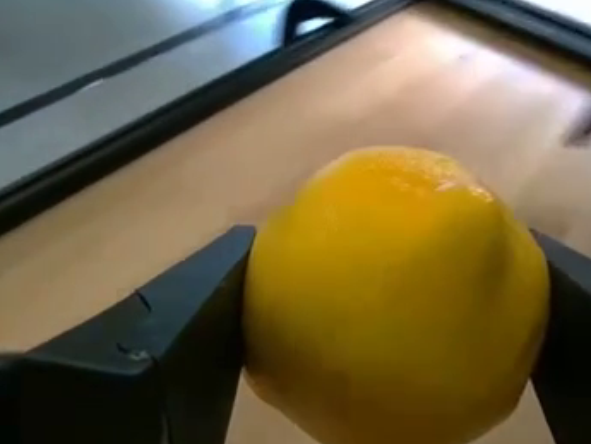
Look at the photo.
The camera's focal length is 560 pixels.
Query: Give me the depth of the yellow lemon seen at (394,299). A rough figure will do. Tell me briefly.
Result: The yellow lemon seen at (394,299) appears at a camera distance of 3 inches.
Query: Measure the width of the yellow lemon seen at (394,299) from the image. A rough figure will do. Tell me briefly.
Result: The real width of the yellow lemon seen at (394,299) is roughly 2 inches.
